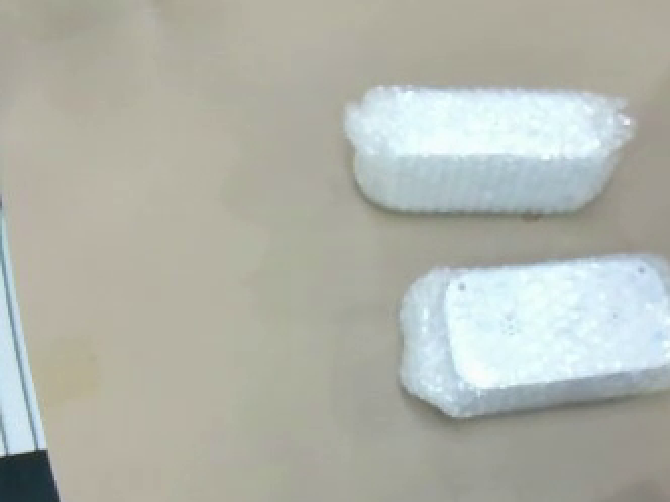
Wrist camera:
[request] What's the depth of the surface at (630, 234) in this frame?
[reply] ~0.481 m
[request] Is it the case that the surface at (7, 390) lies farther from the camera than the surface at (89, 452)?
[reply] Yes
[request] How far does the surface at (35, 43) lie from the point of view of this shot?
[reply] ~0.594 m
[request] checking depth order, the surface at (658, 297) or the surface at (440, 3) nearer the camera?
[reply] The surface at (658, 297)
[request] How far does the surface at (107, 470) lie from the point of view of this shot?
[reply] ~0.427 m
